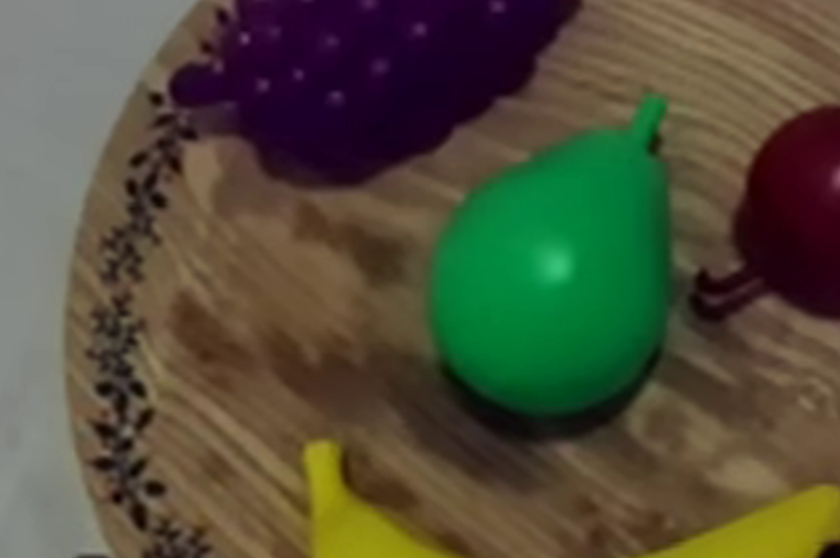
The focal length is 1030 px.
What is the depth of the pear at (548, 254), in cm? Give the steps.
Real size: about 7.0 cm
Endpoints: (548, 150), (548, 415)
Size in the image = 415 - 150 = 265 px
Depth = focal length * real size / size in the image = 1030 * 7.0 / 265 = 27.2 cm
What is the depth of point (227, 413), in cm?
33.2
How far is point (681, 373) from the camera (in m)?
0.301
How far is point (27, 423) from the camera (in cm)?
36.3
